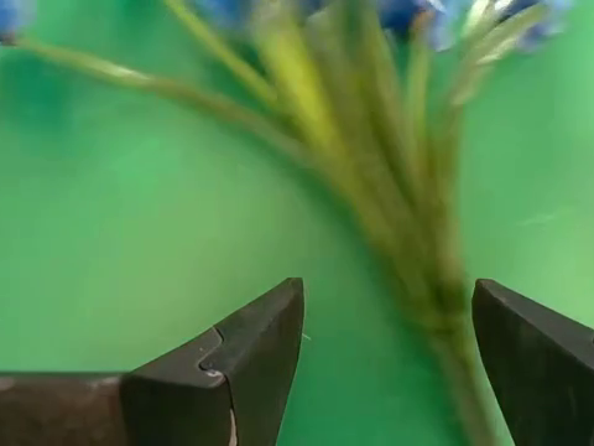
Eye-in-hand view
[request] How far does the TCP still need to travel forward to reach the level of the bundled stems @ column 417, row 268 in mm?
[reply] 11
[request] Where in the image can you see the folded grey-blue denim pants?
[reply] No folded grey-blue denim pants visible
